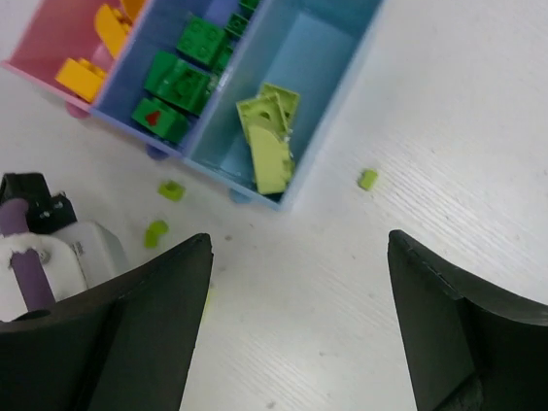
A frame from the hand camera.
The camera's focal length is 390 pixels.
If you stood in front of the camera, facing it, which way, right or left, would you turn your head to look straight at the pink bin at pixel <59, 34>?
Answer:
right
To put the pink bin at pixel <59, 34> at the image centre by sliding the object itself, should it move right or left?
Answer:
right
